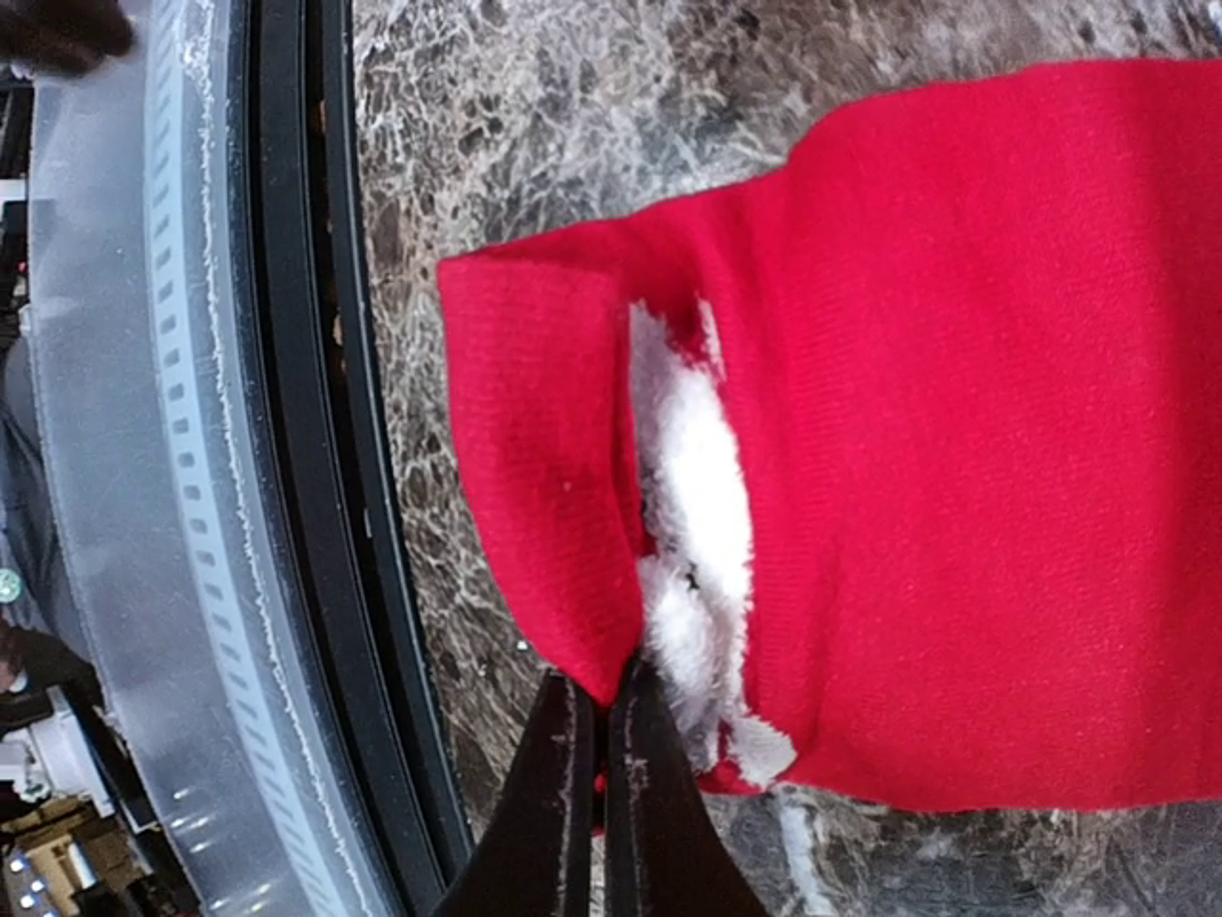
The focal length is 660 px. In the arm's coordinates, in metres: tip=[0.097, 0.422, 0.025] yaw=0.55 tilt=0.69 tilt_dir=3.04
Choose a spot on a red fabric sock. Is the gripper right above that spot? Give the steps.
Red fabric sock: pixel (965, 300)
Spot straight below the gripper: (657, 647)
Error right in the picture ≈ 0.038 m
Error up in the picture ≈ 0.050 m
Picture right, in the arm's axes = (cos(yaw), sin(yaw)) = (cos(0.55), sin(0.55)) = (0.853, 0.523)
Picture up, in the arm's axes = (-sin(yaw), cos(yaw)) = (-0.523, 0.853)
Move = error right × picture right + error up × picture up = 0.038 × (0.853, 0.523) + 0.050 × (-0.523, 0.853) = (0.006, 0.063) m
Target = tip + move = (0.097, 0.422) + (0.006, 0.063) = (0.103, 0.485) m
Length of the move = √(0.006² + 0.063²) = 0.063 m
Lined up (within 0.02 m)? 0.063 ≥ 0.02, so no
